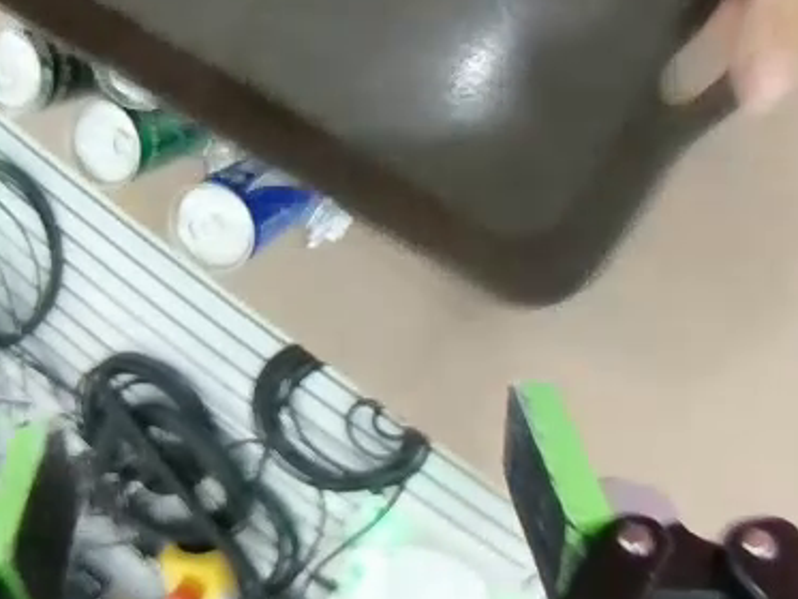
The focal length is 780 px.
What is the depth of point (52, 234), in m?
0.809
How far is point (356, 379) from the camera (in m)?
0.577
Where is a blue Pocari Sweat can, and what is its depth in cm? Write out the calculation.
Position in the image: (247, 202)
Opposite edges: (218, 172), (266, 245)
Size in pixels = sqrt((266 - 218)**2 + (245 - 172)**2) = 87 px
Physical size ~ 4.8 cm
Depth = focal length * physical size / size in pixels = 780 * 4.8 / 87 = 43.0 cm
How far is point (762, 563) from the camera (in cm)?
8.6
